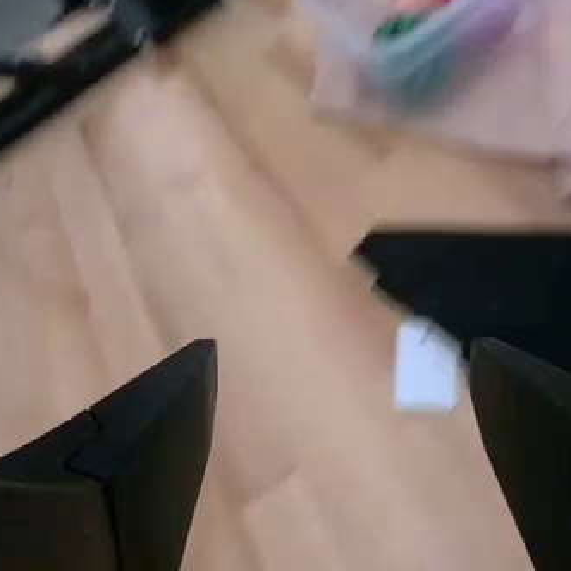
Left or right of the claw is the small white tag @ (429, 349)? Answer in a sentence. It's right for the small white tag @ (429, 349).
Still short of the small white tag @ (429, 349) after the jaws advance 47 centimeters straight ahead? Nope
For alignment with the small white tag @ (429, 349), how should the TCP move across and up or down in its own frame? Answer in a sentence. Shift 6.6 centimeters right and 10.8 centimeters down.
